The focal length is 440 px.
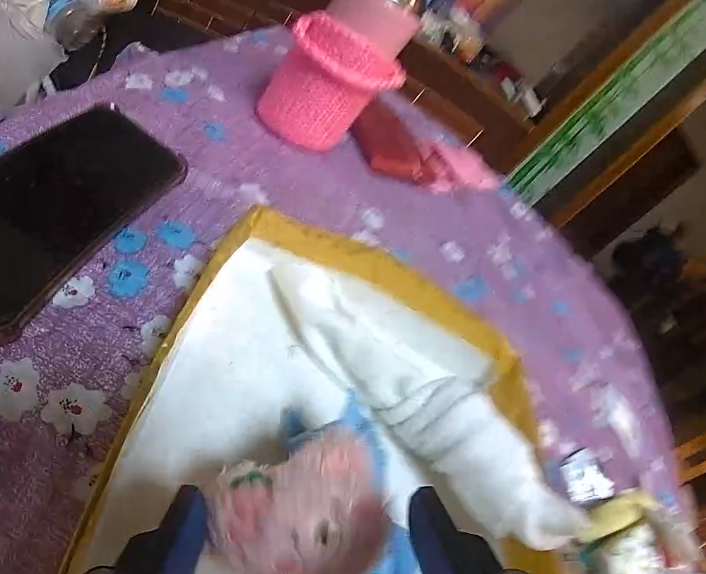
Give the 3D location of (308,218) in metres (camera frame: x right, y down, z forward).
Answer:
(-0.029, -0.046, 0.287)

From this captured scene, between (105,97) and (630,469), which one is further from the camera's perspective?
(630,469)

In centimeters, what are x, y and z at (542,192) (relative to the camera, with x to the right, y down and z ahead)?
(64.4, -34.6, 137.0)

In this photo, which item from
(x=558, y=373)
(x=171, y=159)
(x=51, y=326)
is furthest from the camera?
(x=558, y=373)

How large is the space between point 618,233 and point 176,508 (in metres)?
5.241

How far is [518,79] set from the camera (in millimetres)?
1100

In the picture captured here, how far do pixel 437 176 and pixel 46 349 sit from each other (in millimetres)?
402

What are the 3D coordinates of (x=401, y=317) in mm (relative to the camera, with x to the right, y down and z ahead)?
(26, 16, 232)

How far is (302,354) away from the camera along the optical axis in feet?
0.669

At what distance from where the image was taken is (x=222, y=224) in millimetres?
234

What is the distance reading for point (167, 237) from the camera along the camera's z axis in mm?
205

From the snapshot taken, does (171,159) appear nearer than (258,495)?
No

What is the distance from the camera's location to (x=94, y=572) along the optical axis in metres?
0.060

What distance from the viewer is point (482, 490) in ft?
0.543

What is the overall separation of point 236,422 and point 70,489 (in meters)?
0.071

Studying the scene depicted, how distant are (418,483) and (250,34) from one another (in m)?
0.529

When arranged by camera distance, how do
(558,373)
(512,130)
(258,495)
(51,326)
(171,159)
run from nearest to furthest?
(258,495)
(51,326)
(171,159)
(558,373)
(512,130)

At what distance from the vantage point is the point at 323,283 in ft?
0.682

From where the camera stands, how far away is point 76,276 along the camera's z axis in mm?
163

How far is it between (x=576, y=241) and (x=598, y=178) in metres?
3.732

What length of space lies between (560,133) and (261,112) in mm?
1215

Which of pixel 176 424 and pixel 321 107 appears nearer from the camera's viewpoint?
pixel 176 424

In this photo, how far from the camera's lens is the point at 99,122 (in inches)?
8.19
